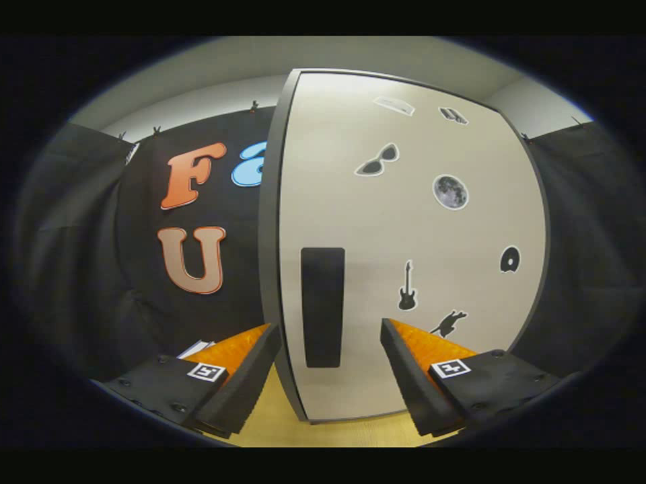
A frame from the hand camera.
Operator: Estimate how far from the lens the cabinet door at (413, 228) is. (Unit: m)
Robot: Approx. 0.201m
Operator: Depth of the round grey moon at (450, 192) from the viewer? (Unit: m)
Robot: Approx. 0.201m
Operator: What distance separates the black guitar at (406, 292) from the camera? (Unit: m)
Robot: Approx. 0.204m
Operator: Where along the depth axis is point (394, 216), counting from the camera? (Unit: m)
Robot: Approx. 0.200m
